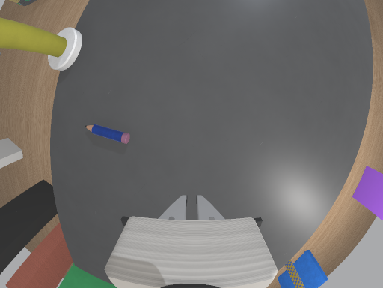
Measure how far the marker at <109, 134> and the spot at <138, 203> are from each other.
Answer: 14.4 cm
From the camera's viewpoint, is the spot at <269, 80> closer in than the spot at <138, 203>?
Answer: Yes
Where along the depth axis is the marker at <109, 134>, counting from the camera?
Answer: 22.2 cm
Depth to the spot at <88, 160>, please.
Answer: 25.3 cm
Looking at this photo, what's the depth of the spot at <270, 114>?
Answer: 22.7 cm
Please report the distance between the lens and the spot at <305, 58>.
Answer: 19.9 cm
